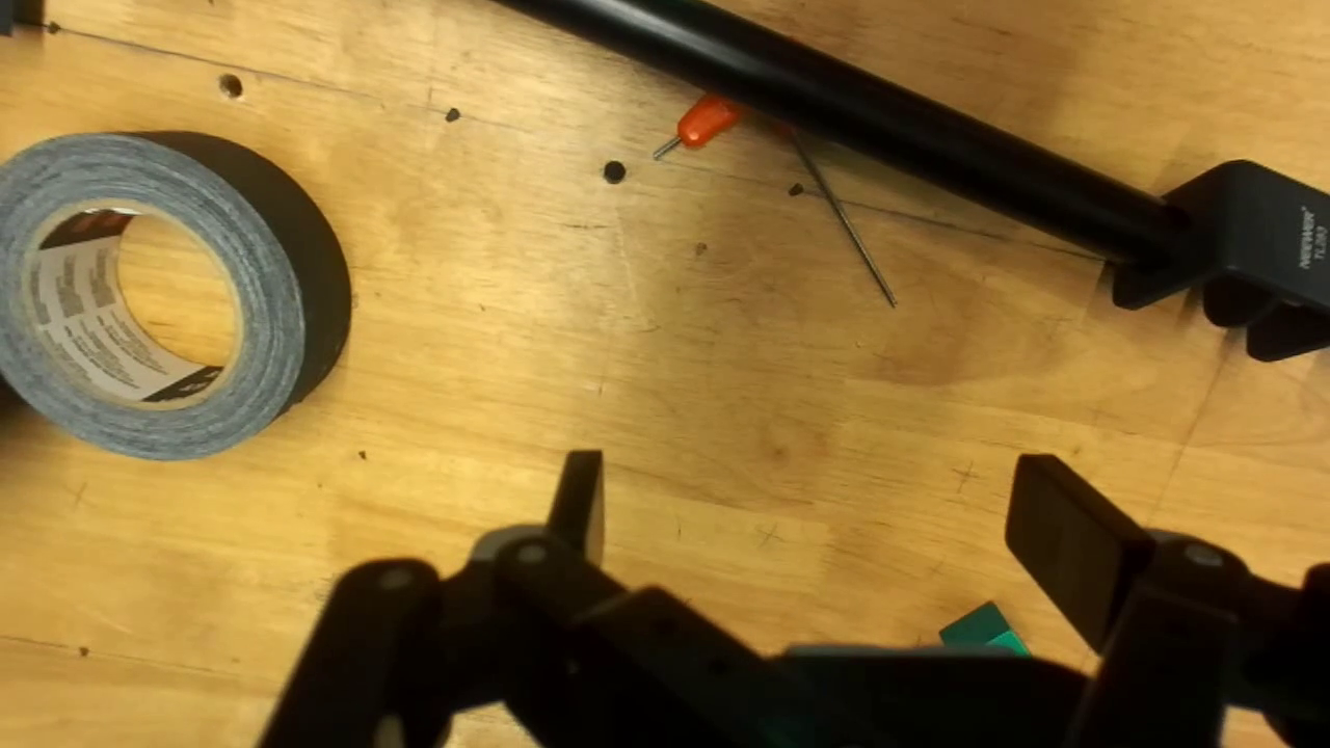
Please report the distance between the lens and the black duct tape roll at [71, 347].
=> Maybe 304 millimeters.
